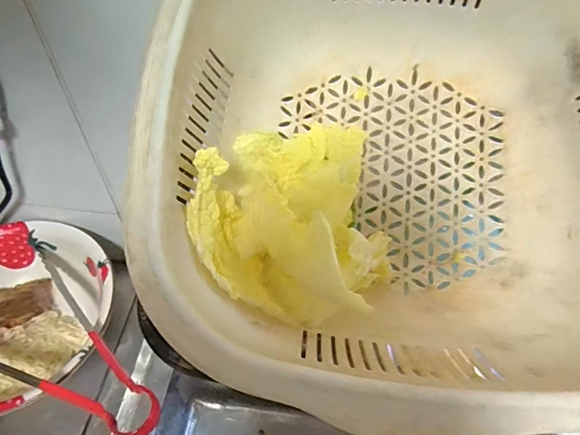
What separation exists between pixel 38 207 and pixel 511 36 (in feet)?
1.800

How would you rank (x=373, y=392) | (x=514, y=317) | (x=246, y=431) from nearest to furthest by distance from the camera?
(x=373, y=392)
(x=514, y=317)
(x=246, y=431)

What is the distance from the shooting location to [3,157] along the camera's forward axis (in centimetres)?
45.6

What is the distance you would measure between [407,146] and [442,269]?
0.281ft

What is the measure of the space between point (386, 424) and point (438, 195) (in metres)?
0.167

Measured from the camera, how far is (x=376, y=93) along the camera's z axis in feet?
1.005

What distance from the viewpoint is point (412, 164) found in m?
0.295

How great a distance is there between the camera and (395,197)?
11.48 inches

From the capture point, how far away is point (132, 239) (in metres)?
0.186

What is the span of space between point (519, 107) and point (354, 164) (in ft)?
0.381

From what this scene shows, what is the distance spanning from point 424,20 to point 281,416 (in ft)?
1.948

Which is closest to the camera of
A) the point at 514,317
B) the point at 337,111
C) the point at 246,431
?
the point at 514,317

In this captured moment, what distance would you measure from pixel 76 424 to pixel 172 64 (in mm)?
454

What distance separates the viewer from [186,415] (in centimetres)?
65.0

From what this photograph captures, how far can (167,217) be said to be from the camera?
20.2cm

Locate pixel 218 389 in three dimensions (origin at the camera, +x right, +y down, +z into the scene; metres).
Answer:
(-0.112, 0.269, 0.681)

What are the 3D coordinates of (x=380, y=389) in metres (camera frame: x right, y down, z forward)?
(0.036, 0.067, 0.171)

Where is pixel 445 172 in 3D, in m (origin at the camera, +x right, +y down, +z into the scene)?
(0.105, -0.030, 0.294)

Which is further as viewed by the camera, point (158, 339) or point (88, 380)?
point (88, 380)

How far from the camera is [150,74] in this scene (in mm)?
203

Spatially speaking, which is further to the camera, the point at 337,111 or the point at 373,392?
the point at 337,111

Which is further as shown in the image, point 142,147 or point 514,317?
point 514,317

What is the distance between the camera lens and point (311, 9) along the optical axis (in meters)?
0.280
